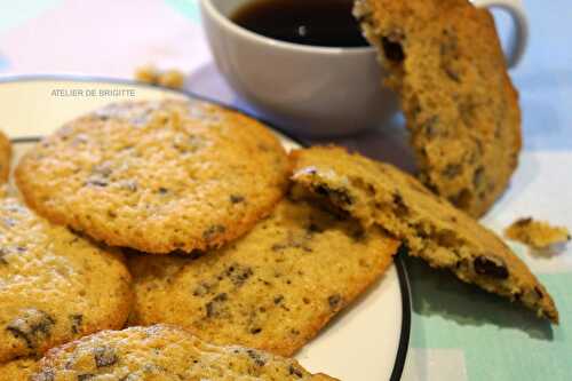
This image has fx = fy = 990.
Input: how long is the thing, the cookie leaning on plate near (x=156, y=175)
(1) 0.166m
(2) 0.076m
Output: 2
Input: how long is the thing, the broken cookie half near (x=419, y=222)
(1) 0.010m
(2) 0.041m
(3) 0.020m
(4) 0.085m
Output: 4
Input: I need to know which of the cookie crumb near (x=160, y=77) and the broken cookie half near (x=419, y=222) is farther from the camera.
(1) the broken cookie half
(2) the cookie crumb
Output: 2
